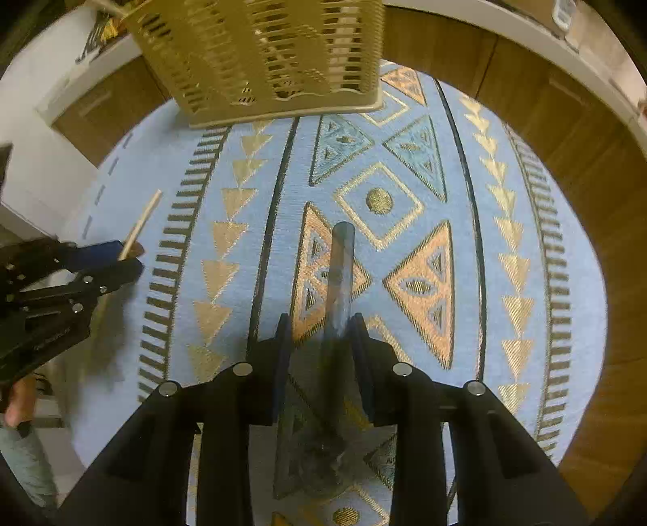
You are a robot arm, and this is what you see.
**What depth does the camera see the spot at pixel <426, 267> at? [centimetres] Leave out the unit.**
13.5

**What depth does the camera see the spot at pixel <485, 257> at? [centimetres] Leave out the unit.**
13.2

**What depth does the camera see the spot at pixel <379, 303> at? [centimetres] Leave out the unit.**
13.2

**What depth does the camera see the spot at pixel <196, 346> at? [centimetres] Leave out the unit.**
13.4

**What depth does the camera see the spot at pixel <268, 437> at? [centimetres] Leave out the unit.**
11.4

